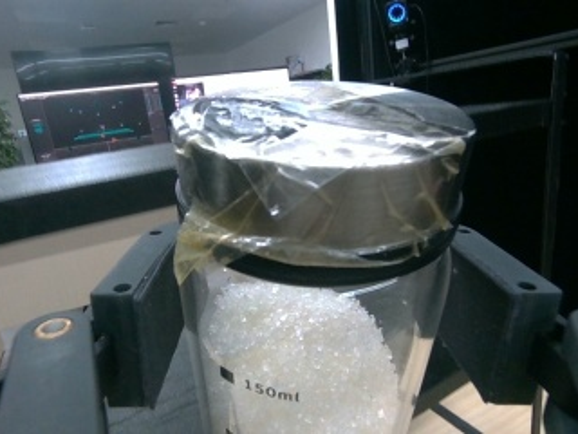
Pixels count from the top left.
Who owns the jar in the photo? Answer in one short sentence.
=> I can't tell from the photo who owns the jar.
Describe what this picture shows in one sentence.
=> A gripper holds a clear jar of white granules with a tape-covered metallic lid, with screens and dark equipment in the background.
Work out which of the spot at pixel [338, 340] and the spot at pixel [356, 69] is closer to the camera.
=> the spot at pixel [338, 340]
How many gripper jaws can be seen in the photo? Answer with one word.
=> Two
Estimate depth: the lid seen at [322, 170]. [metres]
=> 0.060 metres
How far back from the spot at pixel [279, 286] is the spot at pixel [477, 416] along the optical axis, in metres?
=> 0.364 metres
